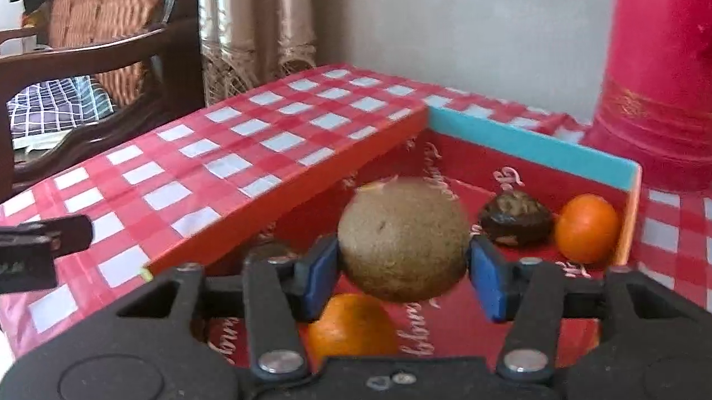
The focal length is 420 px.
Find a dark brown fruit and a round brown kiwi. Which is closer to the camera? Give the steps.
Dark brown fruit: pixel (516, 218), depth ≈ 24.5 cm
Round brown kiwi: pixel (403, 239), depth ≈ 11.2 cm
Depths: 11.2 < 24.5
Closer to the camera: round brown kiwi
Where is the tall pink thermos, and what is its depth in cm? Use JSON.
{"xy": [686, 1], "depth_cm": 25.5}
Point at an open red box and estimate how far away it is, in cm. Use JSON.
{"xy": [533, 143], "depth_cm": 28.2}
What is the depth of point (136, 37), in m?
0.585
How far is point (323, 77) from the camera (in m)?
0.567
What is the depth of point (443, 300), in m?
0.213
